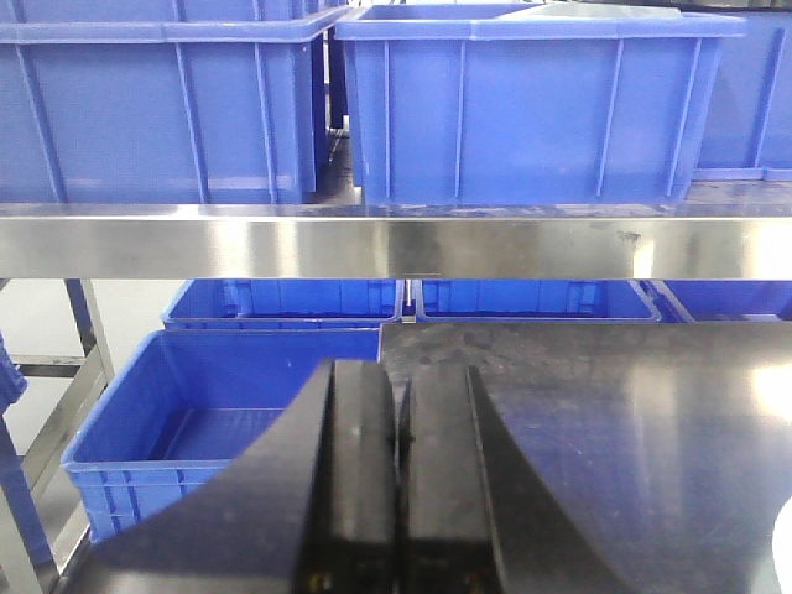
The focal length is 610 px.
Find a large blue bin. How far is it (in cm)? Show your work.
Location: (477, 108)
Endpoints: (349, 103), (708, 103)
Size in pixels = 708 − 349 = 359 px
Real size ≈ 32.8 cm
Distance = focal length × real size / size in pixels = 610 × 32.8 / 359 = 55.7 cm
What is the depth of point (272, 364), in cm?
111.6
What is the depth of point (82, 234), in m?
0.550
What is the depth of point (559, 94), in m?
0.556
